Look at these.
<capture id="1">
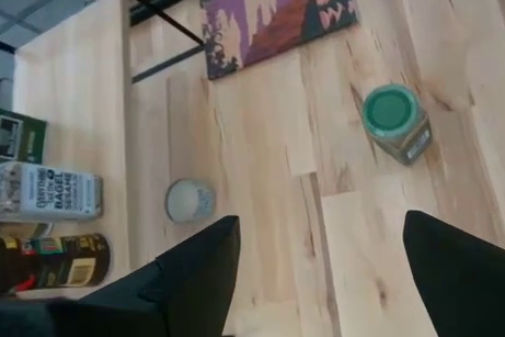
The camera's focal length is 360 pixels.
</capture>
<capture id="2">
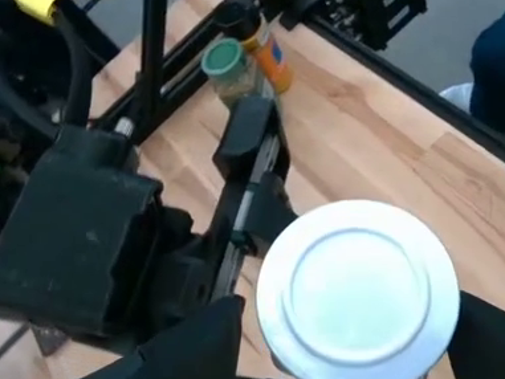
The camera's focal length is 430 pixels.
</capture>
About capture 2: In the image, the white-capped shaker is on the right.
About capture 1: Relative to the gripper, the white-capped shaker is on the left.
